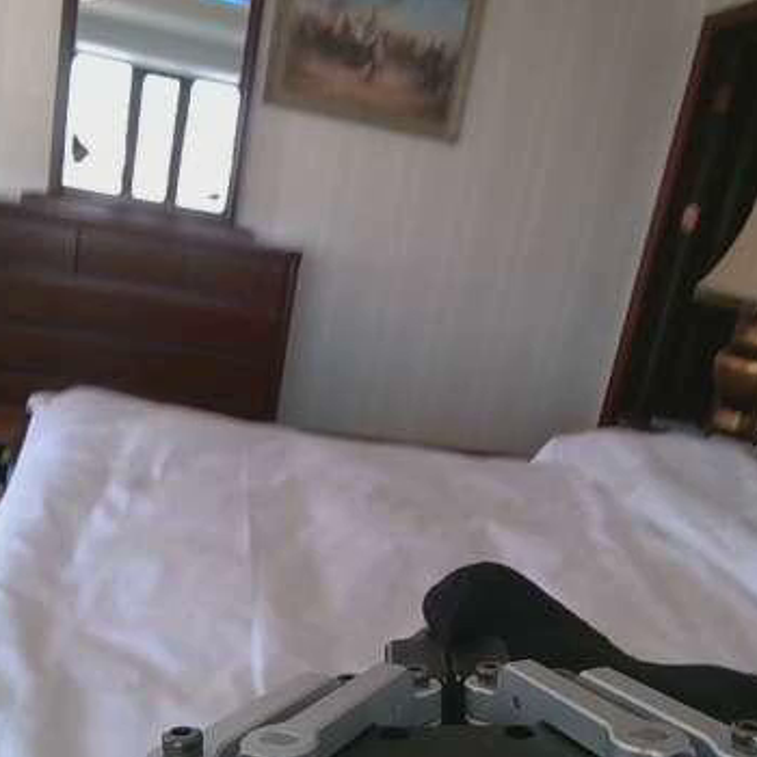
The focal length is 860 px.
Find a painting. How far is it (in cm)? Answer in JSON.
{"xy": [377, 33], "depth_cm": 328.1}
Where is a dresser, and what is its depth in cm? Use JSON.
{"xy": [74, 293], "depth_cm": 289.2}
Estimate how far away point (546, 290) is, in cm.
374.9
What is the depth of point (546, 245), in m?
3.686
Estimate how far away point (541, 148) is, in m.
3.557
